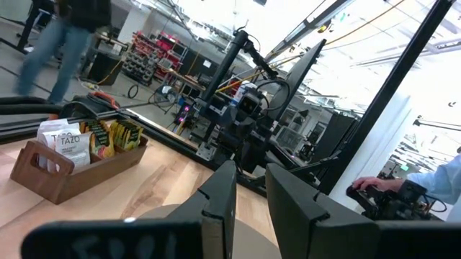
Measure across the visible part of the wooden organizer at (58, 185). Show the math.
Actual size ≈ 19.7 cm
Opposite edges: (10, 174), (127, 168)
Apparent size = sqrt((127 - 10)^2 + (174 - 168)^2) = 117 px
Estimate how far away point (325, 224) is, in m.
0.057
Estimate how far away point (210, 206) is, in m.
0.066
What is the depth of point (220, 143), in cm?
82.2
